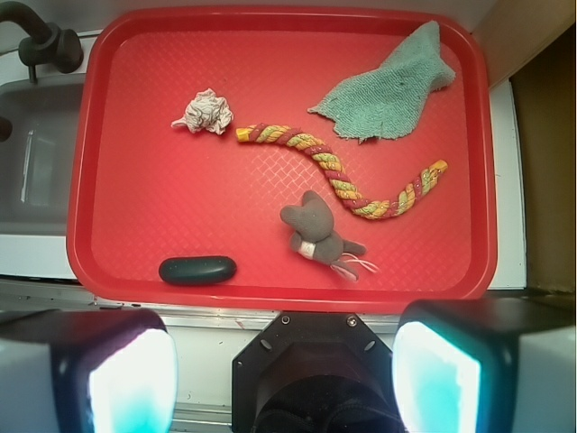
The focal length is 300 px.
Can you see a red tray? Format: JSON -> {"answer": true}
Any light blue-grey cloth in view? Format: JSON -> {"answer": true}
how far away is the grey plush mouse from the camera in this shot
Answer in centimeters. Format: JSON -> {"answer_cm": 23.5}
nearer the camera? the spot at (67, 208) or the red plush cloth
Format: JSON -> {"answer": null}
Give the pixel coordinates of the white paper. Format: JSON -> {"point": [206, 114]}
